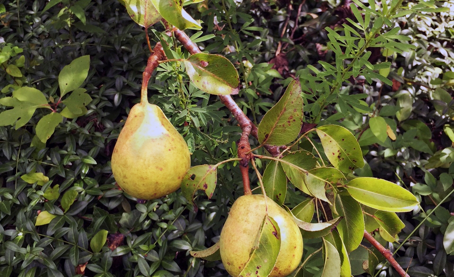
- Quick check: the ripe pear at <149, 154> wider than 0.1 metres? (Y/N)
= N
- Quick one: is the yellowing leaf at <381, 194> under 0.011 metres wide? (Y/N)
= N
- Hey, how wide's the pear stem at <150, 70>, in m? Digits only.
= 0.008
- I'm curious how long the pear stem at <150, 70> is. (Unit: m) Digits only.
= 0.055
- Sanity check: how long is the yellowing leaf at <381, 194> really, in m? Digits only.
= 0.063
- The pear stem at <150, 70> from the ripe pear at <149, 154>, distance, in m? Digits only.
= 0.075
